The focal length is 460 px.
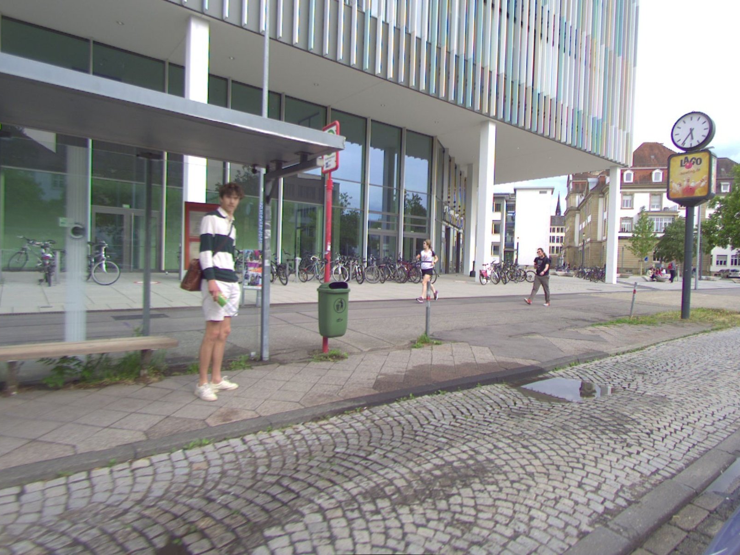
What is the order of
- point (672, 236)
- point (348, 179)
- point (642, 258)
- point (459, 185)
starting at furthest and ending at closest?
1. point (642, 258)
2. point (672, 236)
3. point (459, 185)
4. point (348, 179)

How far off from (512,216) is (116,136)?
237 feet

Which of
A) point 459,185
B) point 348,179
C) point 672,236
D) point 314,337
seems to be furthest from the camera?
point 672,236

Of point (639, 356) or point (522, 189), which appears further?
point (522, 189)

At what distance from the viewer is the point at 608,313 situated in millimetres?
12431

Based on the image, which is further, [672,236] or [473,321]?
[672,236]

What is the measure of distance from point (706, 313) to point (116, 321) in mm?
14606

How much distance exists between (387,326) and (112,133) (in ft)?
17.8

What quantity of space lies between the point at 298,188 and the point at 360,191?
3.73 m

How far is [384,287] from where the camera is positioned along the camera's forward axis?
16562 mm

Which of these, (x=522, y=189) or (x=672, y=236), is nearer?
(x=672, y=236)

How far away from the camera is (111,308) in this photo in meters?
9.12

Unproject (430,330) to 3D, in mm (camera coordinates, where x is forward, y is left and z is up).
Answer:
(8341, -1111, -939)

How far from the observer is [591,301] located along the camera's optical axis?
1547 cm

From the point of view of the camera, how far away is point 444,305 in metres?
12.1

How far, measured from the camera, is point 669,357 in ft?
24.2

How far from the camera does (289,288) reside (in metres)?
14.3

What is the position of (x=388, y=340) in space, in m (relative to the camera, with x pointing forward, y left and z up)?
(7.33, -0.31, -0.96)

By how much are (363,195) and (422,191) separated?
4099 millimetres

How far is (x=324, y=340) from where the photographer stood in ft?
21.0

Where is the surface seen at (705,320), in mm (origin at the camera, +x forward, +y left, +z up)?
(11478, -8648, -1059)

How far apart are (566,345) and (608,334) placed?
1924mm

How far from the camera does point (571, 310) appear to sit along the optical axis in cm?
1262
